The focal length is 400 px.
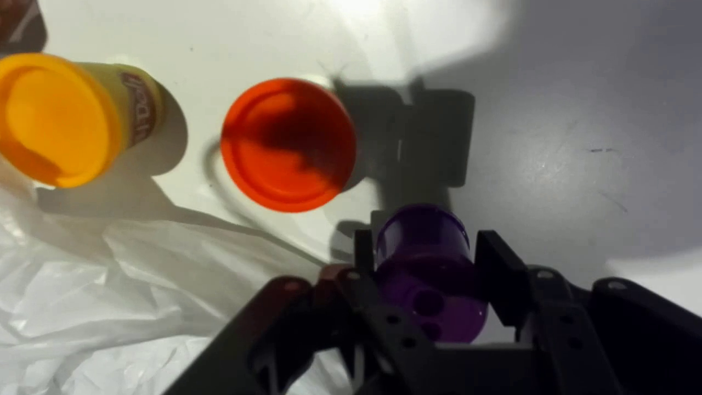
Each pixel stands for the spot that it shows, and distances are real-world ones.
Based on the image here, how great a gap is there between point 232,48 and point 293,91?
0.07 meters

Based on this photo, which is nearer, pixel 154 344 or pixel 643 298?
pixel 643 298

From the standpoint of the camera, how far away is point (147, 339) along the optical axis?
161 mm

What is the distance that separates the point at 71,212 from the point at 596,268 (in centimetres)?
29.9

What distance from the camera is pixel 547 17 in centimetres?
17.4

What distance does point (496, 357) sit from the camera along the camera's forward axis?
93 millimetres

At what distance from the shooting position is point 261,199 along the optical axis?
156mm

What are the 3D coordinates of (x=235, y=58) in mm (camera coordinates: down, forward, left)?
(-68, 193, 57)

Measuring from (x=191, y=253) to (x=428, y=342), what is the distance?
0.422 feet

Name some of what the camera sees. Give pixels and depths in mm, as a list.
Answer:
- purple container (424, 271): 147 mm

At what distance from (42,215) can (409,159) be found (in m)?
0.16

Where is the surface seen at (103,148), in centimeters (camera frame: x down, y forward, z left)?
(-2.0, 16.0, 9.9)

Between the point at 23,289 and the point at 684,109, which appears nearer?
the point at 23,289

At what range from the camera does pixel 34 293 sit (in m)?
0.15

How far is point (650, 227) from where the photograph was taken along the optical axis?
0.20 metres

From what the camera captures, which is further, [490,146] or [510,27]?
[490,146]

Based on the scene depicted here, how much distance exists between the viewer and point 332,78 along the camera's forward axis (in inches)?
7.58

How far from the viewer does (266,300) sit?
110 mm
